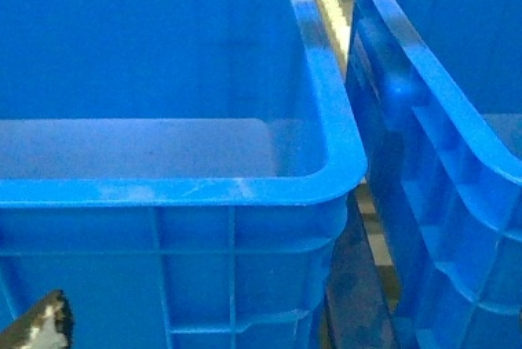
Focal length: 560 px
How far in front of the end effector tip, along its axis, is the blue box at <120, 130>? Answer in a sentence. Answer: Along the tool axis, the blue box at <120, 130> sits beyond the tool tip by 39.6 cm.
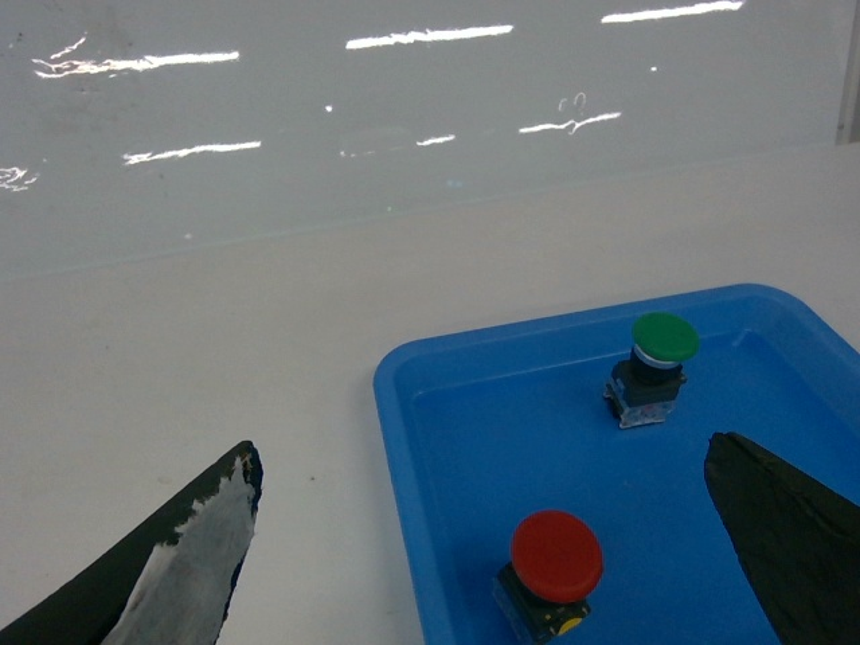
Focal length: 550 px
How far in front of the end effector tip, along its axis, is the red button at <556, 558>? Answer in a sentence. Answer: Along the tool axis, the red button at <556, 558> sits beyond the tool tip by 7.3 cm.
